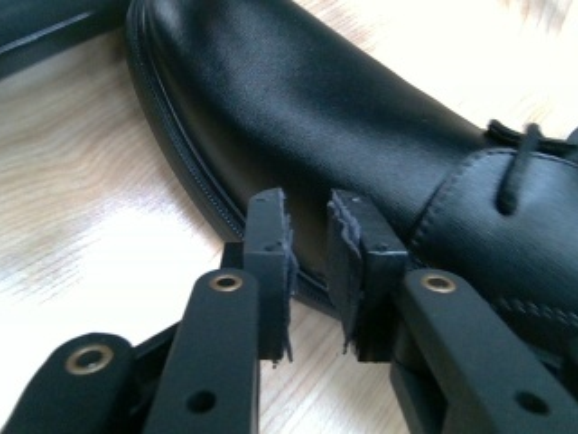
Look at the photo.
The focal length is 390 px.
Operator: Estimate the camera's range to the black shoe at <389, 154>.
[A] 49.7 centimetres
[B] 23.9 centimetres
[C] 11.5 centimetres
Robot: C
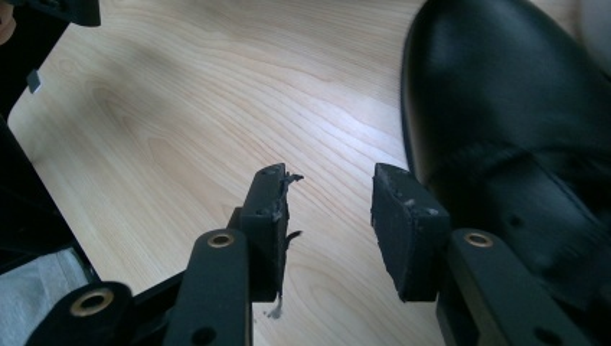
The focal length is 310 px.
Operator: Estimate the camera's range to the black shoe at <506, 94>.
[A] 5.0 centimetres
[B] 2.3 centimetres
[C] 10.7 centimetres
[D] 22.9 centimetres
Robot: C
